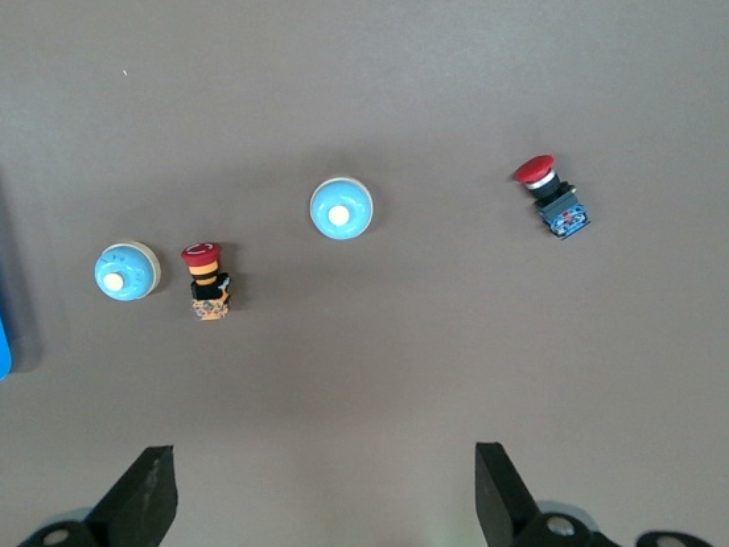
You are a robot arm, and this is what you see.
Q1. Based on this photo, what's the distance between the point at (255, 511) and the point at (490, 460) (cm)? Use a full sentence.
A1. From the point at (255, 511) to the point at (490, 460) it is 60.9 centimetres.

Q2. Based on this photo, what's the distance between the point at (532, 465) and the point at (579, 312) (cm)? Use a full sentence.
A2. From the point at (532, 465) to the point at (579, 312) it is 20.3 centimetres.

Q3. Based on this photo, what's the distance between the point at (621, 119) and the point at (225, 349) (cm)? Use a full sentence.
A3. From the point at (621, 119) to the point at (225, 349) it is 47.8 centimetres.

